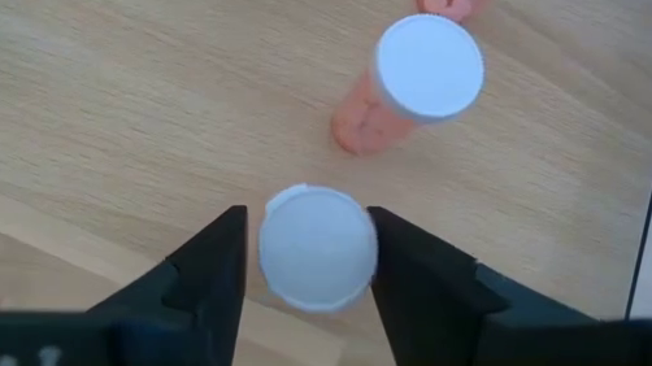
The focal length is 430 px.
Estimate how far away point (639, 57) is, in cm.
17.1
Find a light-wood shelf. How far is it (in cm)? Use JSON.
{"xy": [151, 104], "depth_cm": 15.7}
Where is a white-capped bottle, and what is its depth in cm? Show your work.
Position in the image: (318, 248)
Edges: (318, 186), (318, 312)
Size in pixels = 312 − 186 = 126 px
Physical size ≈ 2.7 cm
Depth = focal length × physical size ÷ size in pixels = 430 × 2.7 ÷ 126 = 9.2 cm
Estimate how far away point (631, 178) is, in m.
0.162
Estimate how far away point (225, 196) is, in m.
0.153
